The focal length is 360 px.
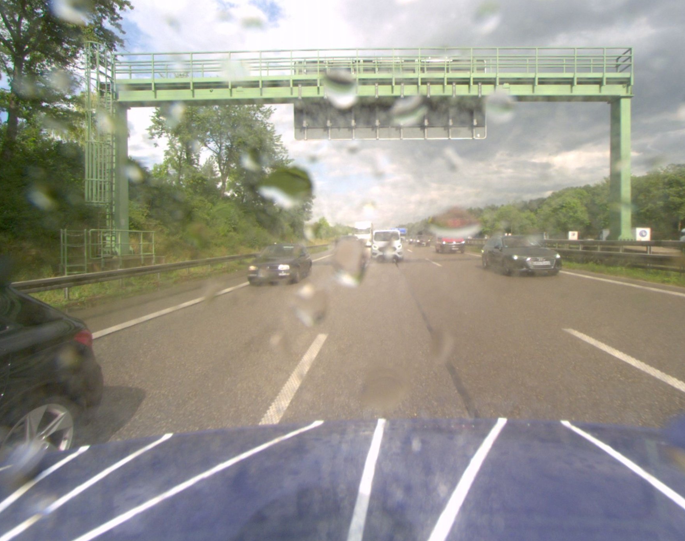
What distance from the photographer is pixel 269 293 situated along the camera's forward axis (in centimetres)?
1173

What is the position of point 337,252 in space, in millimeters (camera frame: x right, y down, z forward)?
(-240, -1630, 31605)

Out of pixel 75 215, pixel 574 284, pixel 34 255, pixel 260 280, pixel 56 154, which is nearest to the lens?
pixel 574 284

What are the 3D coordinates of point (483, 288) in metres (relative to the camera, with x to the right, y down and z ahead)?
(4.24, 0.52, 10.27)

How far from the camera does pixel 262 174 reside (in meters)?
37.4

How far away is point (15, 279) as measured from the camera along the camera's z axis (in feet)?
40.8

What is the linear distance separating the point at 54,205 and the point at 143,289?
657cm

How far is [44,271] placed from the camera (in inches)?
537

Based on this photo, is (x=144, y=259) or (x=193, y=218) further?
(x=193, y=218)

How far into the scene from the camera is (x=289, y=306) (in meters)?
9.30

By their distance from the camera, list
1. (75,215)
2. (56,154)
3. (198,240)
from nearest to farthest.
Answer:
1. (75,215)
2. (56,154)
3. (198,240)

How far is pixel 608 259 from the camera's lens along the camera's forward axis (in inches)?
476

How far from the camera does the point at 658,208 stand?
61533 mm

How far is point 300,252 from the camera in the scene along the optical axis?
13.7 m

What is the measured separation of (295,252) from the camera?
540 inches

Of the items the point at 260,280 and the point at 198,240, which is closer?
the point at 260,280

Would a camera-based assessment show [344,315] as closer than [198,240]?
Yes

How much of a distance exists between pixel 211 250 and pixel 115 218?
1027cm

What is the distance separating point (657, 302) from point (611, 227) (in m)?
7.79

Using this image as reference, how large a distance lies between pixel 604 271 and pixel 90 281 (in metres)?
16.2

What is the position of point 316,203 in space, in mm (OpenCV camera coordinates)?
(-3871, -10784, 57349)

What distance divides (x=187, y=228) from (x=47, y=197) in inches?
318

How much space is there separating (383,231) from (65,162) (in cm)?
1656
